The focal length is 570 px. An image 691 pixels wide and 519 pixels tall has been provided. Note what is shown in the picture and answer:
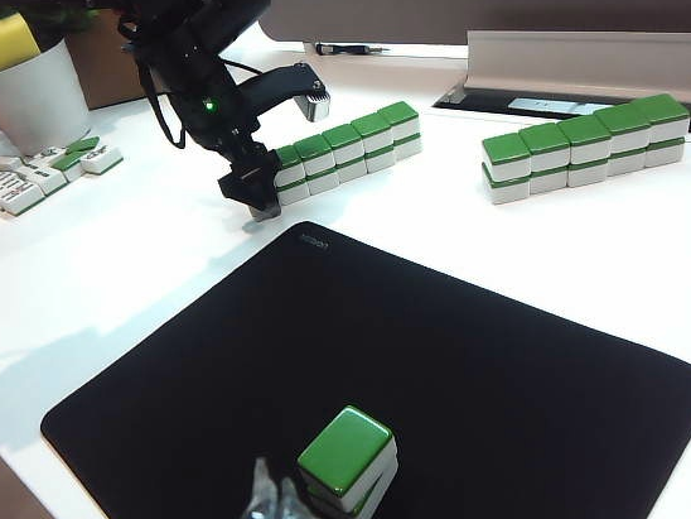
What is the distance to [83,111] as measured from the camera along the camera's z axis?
0.890 meters

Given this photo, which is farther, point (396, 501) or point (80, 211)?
point (80, 211)

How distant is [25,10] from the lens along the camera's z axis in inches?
31.07

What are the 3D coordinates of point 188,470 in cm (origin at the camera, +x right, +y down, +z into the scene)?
(-10.0, 13.5, 36.4)

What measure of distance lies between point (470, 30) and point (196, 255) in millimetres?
466

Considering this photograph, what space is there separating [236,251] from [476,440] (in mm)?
303

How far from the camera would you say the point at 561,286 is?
0.426m

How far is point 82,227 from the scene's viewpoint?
661mm

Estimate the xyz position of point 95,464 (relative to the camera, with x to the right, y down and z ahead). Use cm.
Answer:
(-16.9, 13.8, 38.4)

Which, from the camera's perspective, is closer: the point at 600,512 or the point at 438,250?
the point at 600,512

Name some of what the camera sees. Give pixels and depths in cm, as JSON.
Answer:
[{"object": "white plant pot", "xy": [27, 96], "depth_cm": 79.9}]

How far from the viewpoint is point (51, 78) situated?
81.2cm

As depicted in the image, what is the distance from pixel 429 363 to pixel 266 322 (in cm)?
14.0

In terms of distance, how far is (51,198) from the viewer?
2.435 ft

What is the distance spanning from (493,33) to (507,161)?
0.901 ft

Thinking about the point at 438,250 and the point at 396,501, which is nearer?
the point at 396,501

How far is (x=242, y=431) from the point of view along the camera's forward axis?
0.379 m

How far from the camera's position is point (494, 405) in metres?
0.355
